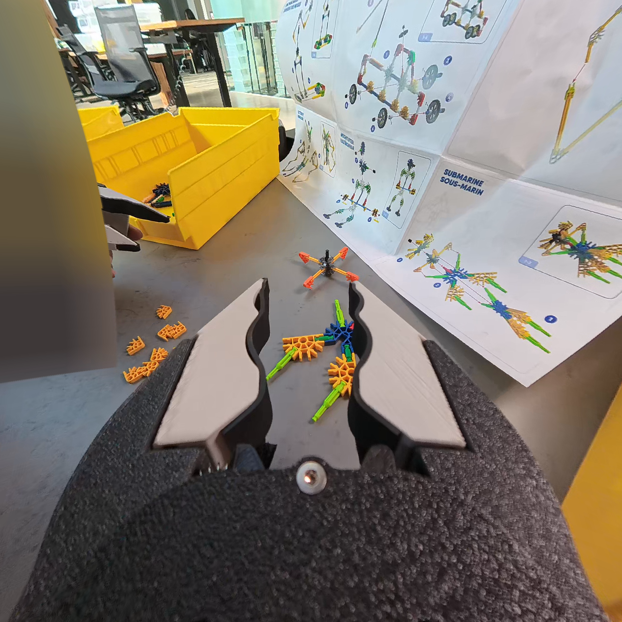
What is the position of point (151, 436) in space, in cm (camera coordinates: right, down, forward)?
(-3.8, 3.0, 6.3)

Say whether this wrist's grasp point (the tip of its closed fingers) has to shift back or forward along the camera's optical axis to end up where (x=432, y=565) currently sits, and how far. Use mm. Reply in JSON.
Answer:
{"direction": "back", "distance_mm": 111}

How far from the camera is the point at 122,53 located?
8.687 ft

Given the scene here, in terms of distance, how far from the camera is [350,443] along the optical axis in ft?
0.596

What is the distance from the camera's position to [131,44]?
258.5cm

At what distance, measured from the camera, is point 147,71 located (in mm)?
2645

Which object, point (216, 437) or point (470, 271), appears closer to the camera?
point (216, 437)

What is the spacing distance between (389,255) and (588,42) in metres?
0.209

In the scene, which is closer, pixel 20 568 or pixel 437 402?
pixel 437 402

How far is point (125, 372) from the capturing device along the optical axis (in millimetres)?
232

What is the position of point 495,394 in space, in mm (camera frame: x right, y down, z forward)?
(139, 63, 197)

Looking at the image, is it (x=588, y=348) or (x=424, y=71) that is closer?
(x=588, y=348)

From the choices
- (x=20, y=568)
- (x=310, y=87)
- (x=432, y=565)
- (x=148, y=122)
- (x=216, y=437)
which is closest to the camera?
(x=432, y=565)

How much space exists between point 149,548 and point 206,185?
0.362 metres

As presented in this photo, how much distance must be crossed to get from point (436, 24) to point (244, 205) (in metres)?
0.304

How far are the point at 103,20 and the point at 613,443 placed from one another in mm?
4467

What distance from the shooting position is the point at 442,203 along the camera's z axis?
271 mm

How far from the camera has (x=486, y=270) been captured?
0.240 m

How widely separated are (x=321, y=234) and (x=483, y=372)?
24.9 centimetres

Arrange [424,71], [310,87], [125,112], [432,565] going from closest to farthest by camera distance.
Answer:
[432,565], [424,71], [310,87], [125,112]

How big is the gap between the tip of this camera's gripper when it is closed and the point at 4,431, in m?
0.265

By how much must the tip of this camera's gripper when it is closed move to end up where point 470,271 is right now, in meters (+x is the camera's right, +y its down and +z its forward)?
(0.152, -0.023, 0.097)

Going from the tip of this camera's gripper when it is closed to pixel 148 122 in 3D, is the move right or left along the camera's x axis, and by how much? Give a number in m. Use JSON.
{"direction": "left", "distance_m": 0.275}

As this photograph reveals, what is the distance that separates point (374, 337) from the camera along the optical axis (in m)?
0.095

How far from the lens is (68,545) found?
0.046m

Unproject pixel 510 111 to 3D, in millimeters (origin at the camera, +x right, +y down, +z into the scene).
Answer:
(168, -168, 220)

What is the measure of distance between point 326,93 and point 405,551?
0.461 metres
